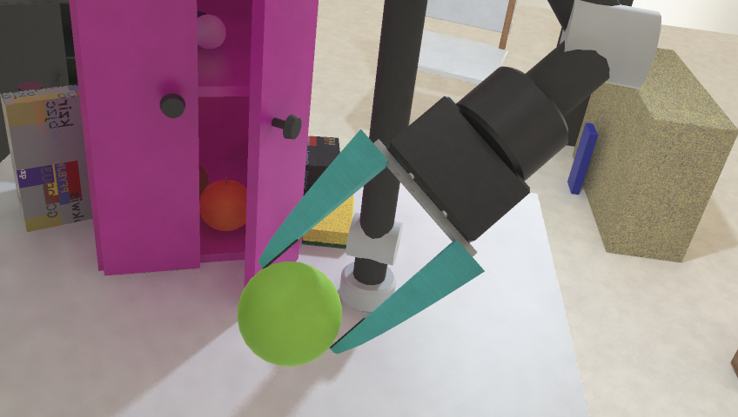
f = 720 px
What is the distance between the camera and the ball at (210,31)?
about 895 mm

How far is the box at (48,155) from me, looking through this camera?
about 935 mm

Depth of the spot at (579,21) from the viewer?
about 496 mm

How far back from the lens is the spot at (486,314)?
about 942 mm

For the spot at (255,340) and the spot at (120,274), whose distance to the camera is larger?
the spot at (120,274)

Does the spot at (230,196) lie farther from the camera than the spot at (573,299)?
no

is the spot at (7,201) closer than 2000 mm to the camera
yes

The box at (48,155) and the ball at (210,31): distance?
about 269 mm

